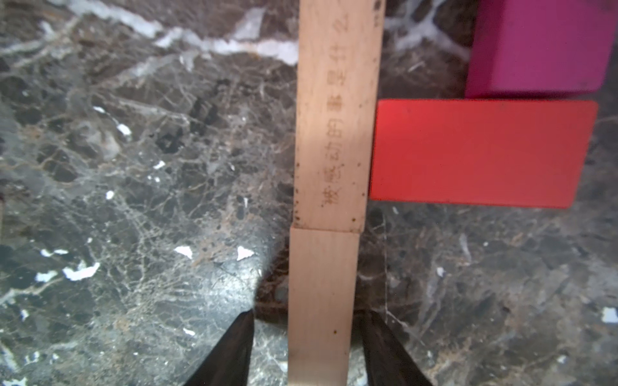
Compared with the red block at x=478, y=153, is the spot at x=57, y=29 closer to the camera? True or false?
False
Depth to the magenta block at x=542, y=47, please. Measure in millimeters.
59
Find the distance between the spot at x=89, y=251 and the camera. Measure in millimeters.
105
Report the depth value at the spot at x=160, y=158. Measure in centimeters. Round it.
9
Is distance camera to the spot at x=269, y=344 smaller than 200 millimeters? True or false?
True
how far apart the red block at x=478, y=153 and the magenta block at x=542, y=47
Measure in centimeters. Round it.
3
